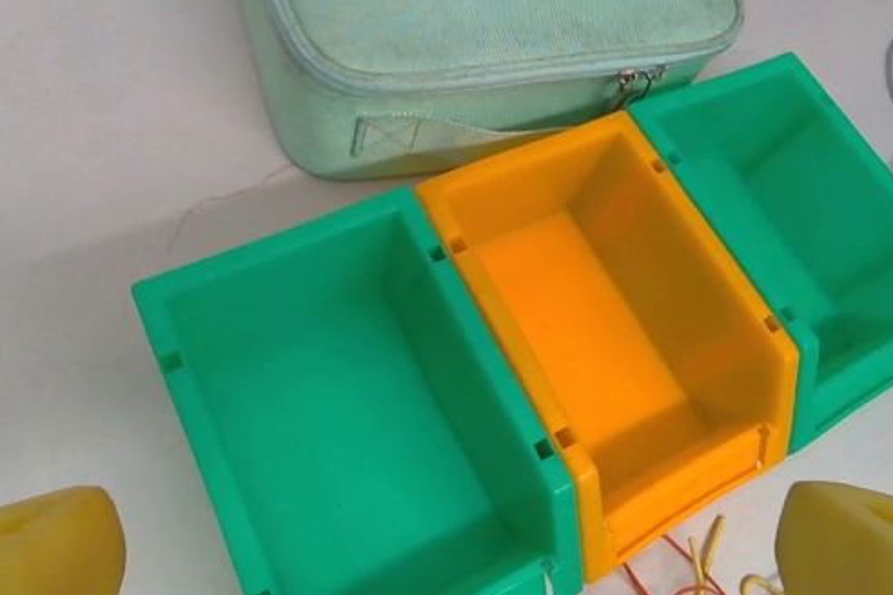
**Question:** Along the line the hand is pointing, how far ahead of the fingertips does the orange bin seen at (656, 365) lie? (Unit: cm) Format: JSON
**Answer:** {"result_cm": 24.5}

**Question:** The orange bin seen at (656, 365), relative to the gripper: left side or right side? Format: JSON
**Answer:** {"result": "right"}

